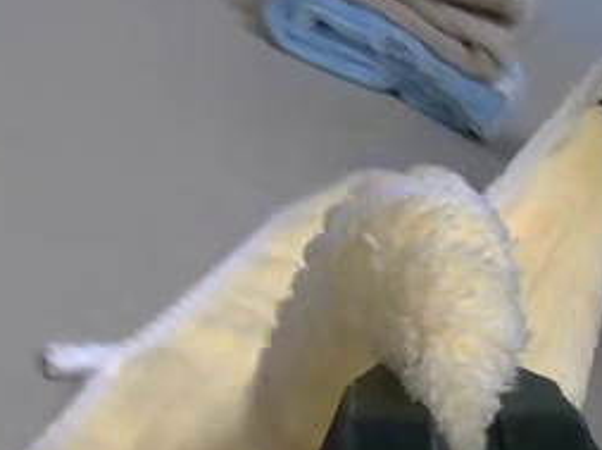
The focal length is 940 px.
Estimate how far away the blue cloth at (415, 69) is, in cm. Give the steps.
Real size ≈ 15.9 cm
Edge pixels: (262, 9), (511, 107)
Apparent size = √((511 - 262)² + (107 - 9)²) = 268 px
Distance = focal length × real size / apparent size = 940 × 15.9 / 268 = 55.8 cm
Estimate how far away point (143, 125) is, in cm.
41.3
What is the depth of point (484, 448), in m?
0.075
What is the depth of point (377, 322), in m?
0.090
